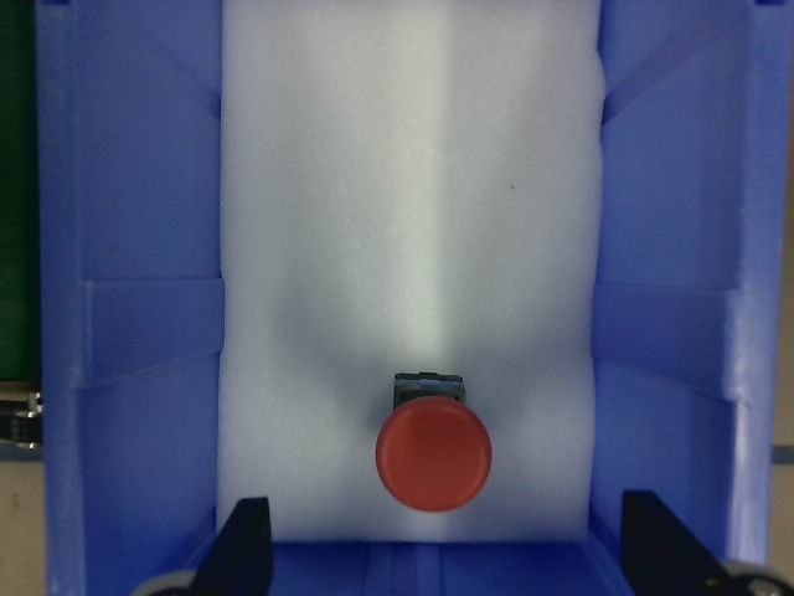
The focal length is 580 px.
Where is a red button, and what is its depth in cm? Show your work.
Location: (434, 456)
Edges: (377, 442), (490, 442)
Size in the image = 490 - 377 = 113 px
True size ≈ 3.7 cm
Depth = focal length × true size / size in the image = 580 × 3.7 / 113 = 19.0 cm
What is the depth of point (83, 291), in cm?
15.9
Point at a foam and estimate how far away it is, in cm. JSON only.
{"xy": [411, 186], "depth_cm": 26.1}
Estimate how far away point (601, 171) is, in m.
0.26
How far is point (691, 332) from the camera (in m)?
0.18
